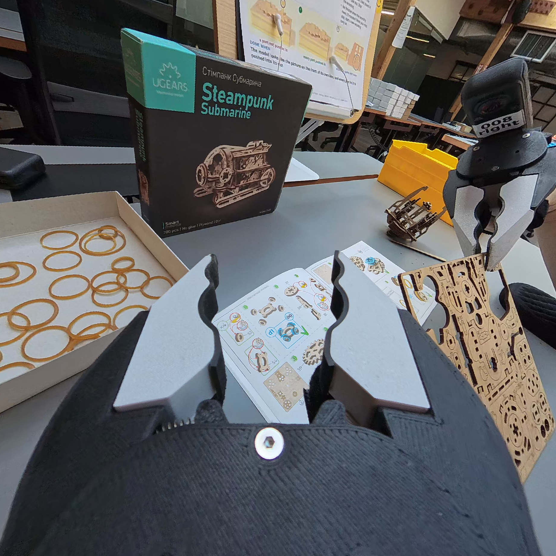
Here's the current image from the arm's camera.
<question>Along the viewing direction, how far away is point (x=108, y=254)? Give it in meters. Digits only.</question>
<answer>0.240</answer>
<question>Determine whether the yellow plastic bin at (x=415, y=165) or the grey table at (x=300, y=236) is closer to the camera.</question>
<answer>grey table</answer>
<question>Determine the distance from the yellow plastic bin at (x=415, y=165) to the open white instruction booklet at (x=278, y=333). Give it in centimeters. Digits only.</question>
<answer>59.4</answer>
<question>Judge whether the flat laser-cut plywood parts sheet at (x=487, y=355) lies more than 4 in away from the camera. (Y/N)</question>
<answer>Y</answer>
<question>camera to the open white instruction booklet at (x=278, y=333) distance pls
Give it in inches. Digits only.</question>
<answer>8.6</answer>
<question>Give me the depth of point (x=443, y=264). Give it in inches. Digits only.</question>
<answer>7.9</answer>
